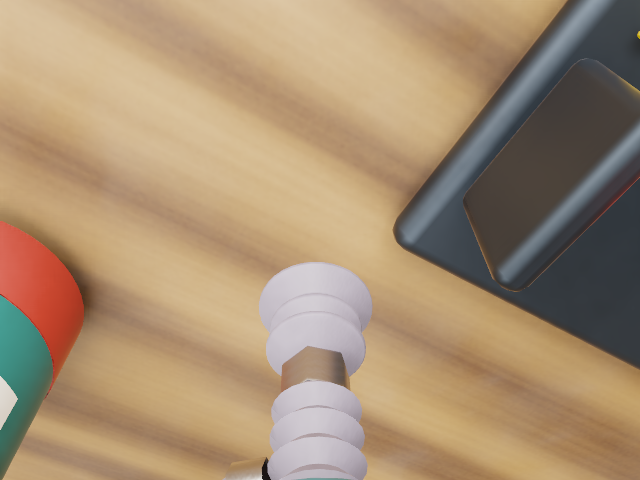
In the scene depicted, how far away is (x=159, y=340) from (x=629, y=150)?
0.559ft

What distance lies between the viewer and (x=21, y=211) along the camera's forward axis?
0.18 metres

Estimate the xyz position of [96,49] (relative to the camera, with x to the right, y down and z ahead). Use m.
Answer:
(-0.061, -0.052, 0.154)

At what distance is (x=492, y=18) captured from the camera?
5.89 inches

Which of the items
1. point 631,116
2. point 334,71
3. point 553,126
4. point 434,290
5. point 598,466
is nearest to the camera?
point 631,116

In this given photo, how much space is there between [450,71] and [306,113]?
0.139 feet

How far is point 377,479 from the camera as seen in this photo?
10.44 inches

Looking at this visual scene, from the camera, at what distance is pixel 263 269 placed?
196mm

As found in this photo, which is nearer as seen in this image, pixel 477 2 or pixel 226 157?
pixel 477 2

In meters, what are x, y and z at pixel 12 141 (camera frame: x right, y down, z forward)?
(-0.093, -0.030, 0.170)

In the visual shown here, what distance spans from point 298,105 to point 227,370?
0.11m

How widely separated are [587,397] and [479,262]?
0.330 ft

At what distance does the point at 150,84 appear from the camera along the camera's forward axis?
0.16 metres

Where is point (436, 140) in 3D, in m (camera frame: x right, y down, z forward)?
(0.035, -0.030, 0.169)

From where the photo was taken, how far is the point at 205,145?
170 millimetres

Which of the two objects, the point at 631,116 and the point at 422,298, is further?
the point at 422,298

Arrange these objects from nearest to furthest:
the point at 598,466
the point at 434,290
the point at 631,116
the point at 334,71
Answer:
the point at 631,116 → the point at 334,71 → the point at 434,290 → the point at 598,466

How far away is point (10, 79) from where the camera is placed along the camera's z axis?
159 millimetres

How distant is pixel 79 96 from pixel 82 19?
2.2cm

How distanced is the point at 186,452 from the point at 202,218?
126 mm

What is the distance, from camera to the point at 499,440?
0.25 m

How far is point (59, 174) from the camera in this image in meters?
0.18

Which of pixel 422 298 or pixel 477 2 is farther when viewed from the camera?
pixel 422 298
